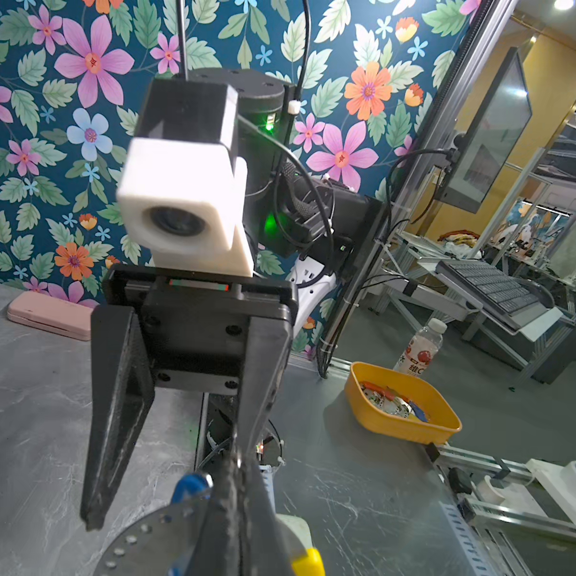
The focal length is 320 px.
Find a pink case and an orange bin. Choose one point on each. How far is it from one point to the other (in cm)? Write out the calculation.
Pink case: at (37, 310), depth: about 63.2 cm
Orange bin: at (415, 430), depth: about 68.1 cm
Offset across the image: about 80.5 cm
Depth offset = 68.1 - 63.2 = 4.9 cm
Straight-line distance = sqrt(offset across the image^2 + depth offset^2) = sqrt(80.5^2 + 4.9^2) = 80.6 cm
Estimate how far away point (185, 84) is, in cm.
9.7
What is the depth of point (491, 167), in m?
0.656
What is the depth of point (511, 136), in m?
0.647
